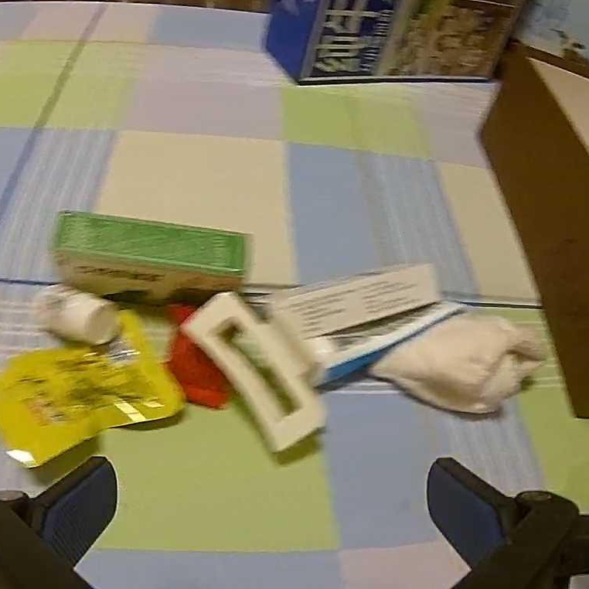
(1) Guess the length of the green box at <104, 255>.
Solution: 0.112 m.
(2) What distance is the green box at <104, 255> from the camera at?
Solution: 0.317 m.
